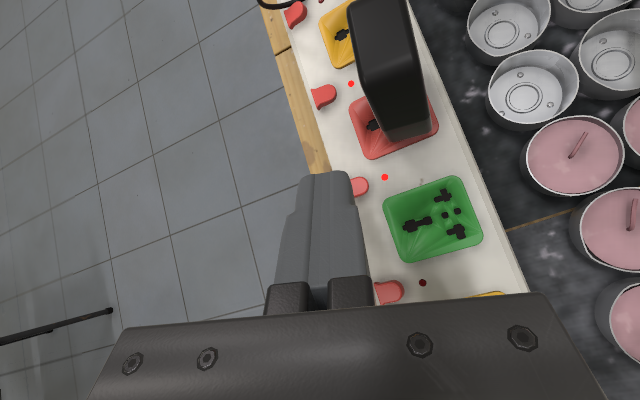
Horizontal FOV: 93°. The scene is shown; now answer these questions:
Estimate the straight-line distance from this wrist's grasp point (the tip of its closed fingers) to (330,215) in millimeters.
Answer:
33

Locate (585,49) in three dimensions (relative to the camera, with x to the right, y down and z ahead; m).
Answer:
(0.139, -0.079, 0.159)

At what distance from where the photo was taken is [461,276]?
0.485 feet

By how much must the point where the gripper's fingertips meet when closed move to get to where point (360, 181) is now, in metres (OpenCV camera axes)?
(0.017, -0.013, 0.034)

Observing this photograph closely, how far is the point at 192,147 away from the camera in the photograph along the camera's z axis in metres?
1.219

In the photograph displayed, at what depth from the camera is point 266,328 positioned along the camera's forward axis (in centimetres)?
6.6

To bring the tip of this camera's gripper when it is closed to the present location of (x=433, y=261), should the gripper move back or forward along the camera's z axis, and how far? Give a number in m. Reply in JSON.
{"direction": "forward", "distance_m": 0.022}

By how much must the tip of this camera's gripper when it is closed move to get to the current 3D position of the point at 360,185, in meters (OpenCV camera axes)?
(0.017, -0.011, 0.034)

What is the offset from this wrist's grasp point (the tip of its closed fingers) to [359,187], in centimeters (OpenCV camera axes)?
(1.6, -1.0, 3.4)

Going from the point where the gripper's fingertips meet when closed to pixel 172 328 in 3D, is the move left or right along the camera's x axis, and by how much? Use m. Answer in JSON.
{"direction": "left", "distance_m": 0.040}

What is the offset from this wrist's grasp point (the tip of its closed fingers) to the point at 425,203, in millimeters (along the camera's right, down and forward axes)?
(48, -1, 23)

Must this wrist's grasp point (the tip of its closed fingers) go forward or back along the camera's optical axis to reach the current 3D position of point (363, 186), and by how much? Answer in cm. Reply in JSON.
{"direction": "forward", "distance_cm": 3.4}

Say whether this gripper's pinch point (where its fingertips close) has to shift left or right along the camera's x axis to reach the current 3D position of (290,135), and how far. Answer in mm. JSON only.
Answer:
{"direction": "left", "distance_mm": 108}

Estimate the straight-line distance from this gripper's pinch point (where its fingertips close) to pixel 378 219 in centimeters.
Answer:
4.3

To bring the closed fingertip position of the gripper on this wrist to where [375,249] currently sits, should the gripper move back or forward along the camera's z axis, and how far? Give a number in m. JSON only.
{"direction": "forward", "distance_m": 0.033}

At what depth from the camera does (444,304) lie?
6.2 centimetres

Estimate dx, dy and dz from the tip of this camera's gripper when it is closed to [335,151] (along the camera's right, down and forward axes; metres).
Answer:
(0.004, -0.031, 0.045)
